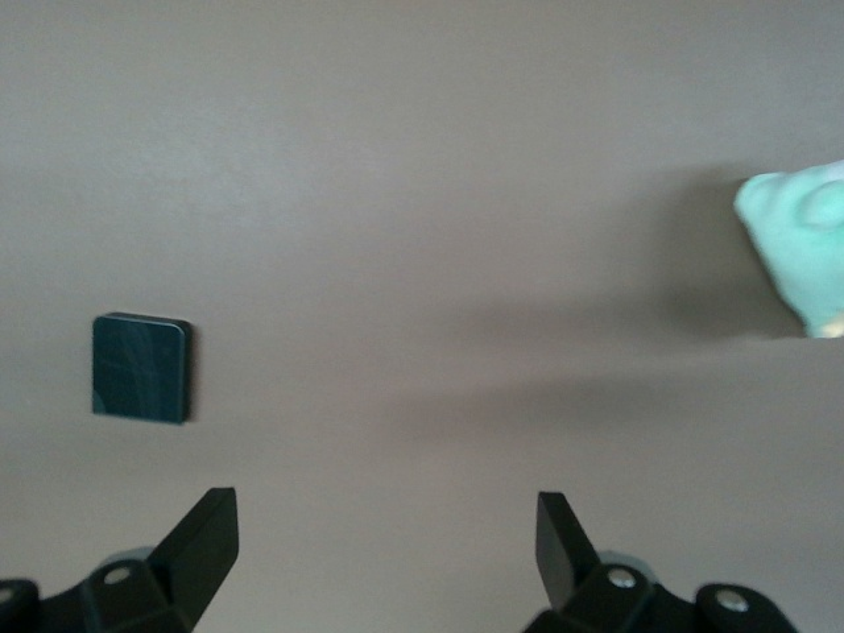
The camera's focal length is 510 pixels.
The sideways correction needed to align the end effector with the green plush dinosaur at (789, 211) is 24.9cm right.
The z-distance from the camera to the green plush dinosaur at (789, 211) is 32.8cm.
